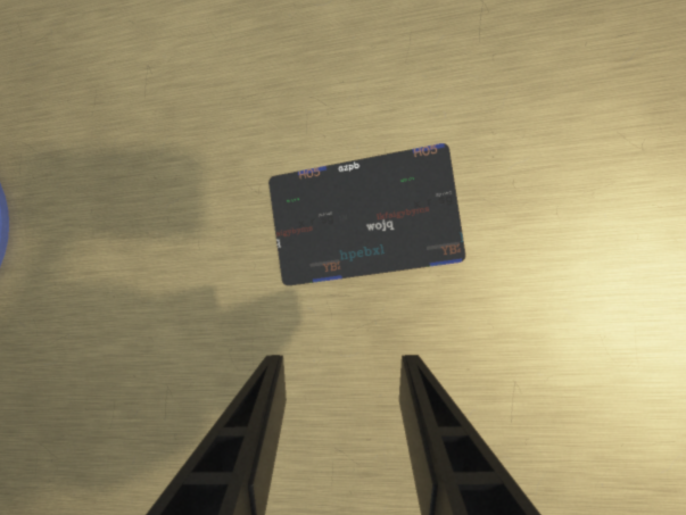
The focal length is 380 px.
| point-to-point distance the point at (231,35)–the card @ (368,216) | 4.5 inches |
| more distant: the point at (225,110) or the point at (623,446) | the point at (225,110) |
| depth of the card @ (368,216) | 7.0 inches |
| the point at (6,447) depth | 8.5 inches |
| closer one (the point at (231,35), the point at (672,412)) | the point at (672,412) |
